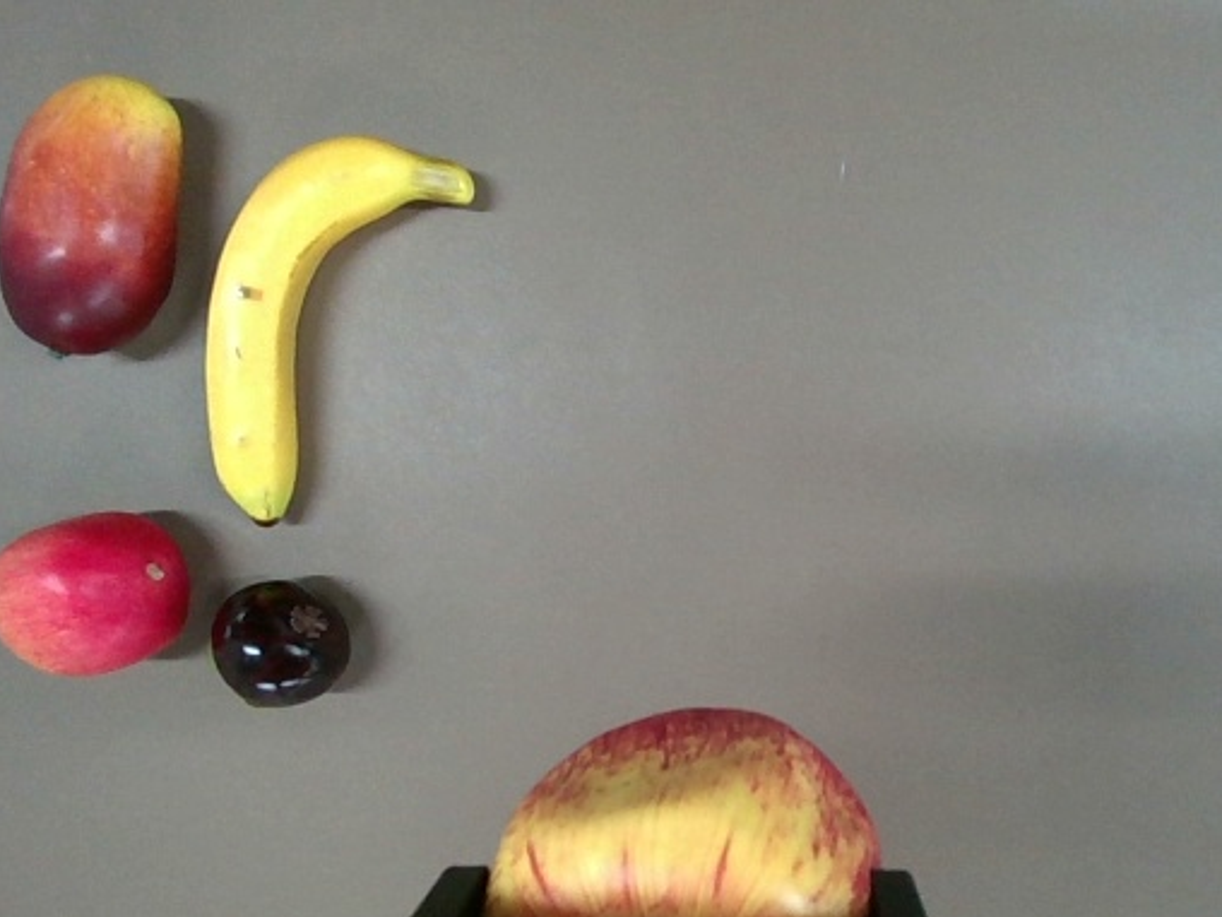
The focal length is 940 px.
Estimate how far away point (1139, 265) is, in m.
0.45
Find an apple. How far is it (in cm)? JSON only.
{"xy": [681, 889], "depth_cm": 13.1}
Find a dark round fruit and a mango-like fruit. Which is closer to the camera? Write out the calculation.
Dark round fruit: at (280, 639), depth ≈ 42.8 cm
Mango-like fruit: at (92, 181), depth ≈ 38.8 cm
Depths: 38.8 < 42.8
Closer to the camera: mango-like fruit
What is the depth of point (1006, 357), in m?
0.46
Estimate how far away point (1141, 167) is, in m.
0.44
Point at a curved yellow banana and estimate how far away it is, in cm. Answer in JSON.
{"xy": [345, 181], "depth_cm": 40.6}
